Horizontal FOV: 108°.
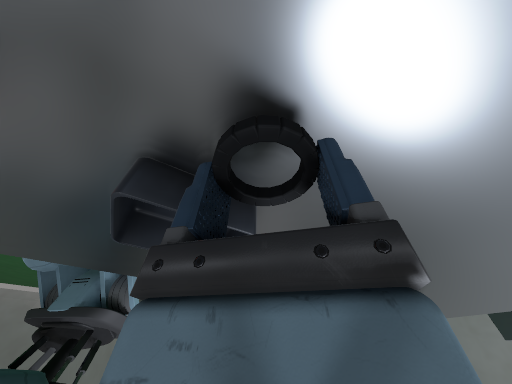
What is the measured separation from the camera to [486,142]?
143 mm

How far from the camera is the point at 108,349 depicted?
3977mm

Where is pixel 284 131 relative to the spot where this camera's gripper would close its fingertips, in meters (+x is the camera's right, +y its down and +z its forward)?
(0.006, -0.017, -0.037)

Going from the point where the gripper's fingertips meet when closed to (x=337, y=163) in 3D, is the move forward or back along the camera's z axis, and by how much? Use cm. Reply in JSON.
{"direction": "back", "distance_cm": 3.9}

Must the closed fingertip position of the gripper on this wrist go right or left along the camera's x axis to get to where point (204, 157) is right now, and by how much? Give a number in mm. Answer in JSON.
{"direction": "left", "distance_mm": 53}

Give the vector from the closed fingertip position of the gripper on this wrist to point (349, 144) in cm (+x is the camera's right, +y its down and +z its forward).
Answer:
(6.6, -2.4, 1.7)

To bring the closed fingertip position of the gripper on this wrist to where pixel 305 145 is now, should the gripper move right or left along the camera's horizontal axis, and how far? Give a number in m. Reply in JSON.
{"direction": "right", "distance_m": 0.018}

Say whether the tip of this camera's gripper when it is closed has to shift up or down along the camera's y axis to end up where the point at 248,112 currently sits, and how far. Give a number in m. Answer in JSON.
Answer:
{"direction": "up", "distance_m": 0.042}

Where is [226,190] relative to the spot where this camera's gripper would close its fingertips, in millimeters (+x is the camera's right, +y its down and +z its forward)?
(-29, 13, -3)

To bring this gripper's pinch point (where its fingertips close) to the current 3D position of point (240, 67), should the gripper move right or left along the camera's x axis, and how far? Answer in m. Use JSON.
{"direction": "left", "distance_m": 0.017}

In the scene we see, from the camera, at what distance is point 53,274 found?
0.743 metres

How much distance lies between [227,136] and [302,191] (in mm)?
62

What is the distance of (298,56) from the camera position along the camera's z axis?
105 millimetres

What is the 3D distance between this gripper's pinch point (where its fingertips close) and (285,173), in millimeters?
46

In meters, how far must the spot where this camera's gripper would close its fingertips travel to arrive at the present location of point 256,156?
0.033

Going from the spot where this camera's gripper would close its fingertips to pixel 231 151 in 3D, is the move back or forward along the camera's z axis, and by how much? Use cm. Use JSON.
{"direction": "back", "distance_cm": 2.7}

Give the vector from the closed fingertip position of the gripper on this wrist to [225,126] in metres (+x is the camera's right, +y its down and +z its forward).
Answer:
(-0.031, -0.035, 0.008)

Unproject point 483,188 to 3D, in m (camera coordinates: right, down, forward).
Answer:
(0.222, -0.003, 0.181)

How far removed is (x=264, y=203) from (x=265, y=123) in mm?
62

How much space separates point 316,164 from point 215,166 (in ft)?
0.197
